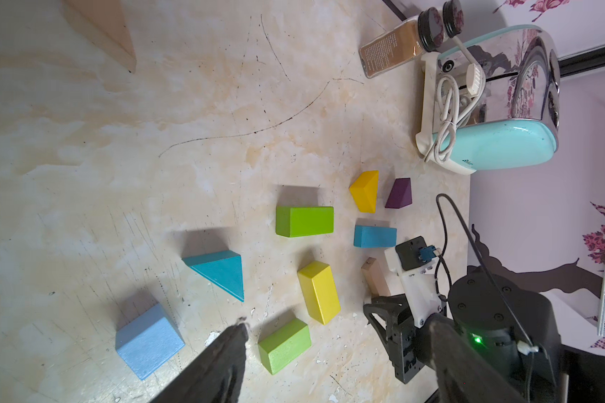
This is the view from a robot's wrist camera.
Input: To shrink the gap between the light-blue block seen at column 148, row 339 and the small yellow cube seen at column 316, row 280, which way in the picture should the light-blue block seen at column 148, row 339 be slid, left or right?
Output: right
Input: In image coordinates where x increases rightward, what sign, positive or negative, does the horizontal displacement from the light-blue block seen at column 148, row 339 to the light blue cube seen at column 369, row 236 have?
Output: positive
Input: If the arm jogs its gripper a bit to the left in the camera image, does that move it away from or toward the light blue cube seen at column 369, row 236?
Output: away from
